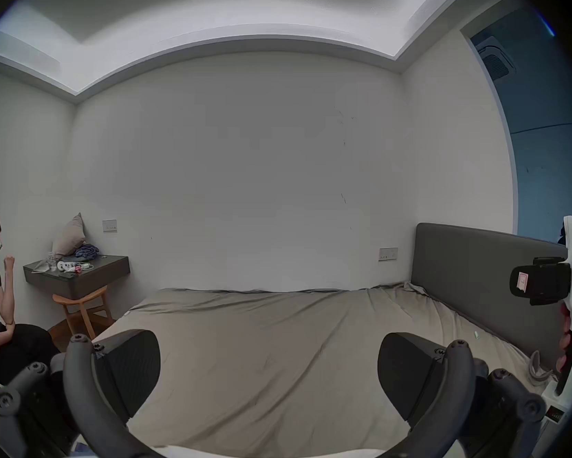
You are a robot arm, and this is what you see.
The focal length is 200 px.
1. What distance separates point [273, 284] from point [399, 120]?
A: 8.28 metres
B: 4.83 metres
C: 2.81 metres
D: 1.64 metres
D
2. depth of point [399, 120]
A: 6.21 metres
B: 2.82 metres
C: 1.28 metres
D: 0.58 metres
C
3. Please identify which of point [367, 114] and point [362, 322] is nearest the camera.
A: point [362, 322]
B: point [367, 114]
A
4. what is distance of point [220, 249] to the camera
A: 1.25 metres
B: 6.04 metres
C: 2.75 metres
A
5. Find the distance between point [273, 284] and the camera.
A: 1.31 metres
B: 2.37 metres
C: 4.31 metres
A
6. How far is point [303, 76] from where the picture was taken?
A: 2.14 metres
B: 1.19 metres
B
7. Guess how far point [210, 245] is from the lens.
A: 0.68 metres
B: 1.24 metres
B
